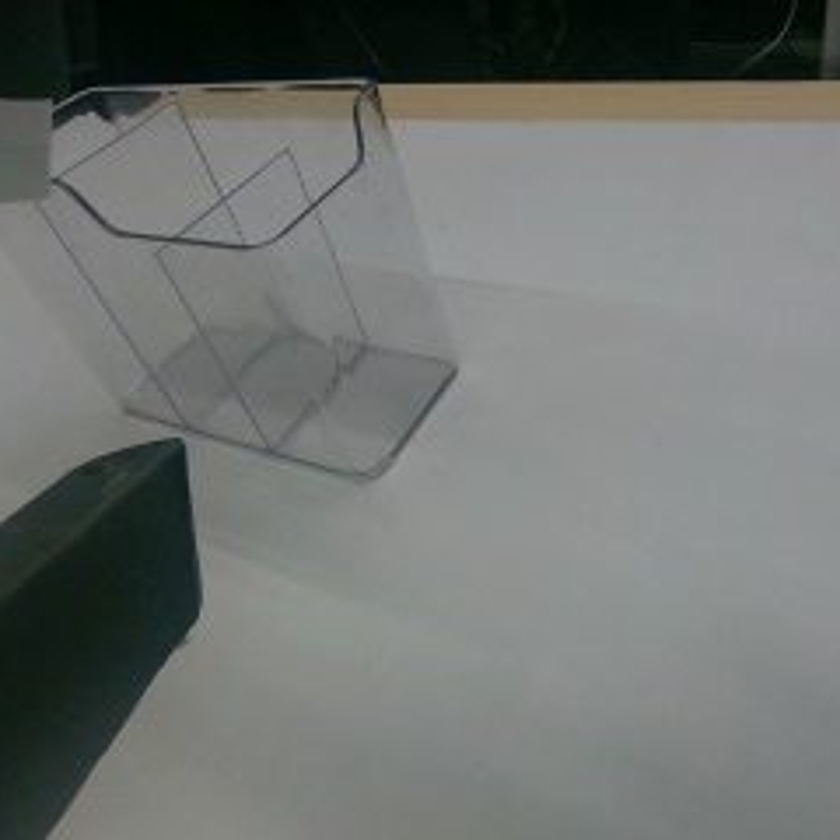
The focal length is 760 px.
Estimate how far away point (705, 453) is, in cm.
21.6
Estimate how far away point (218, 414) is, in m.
0.252
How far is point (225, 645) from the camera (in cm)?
20.5
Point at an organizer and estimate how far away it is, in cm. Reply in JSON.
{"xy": [215, 250], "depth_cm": 18.4}
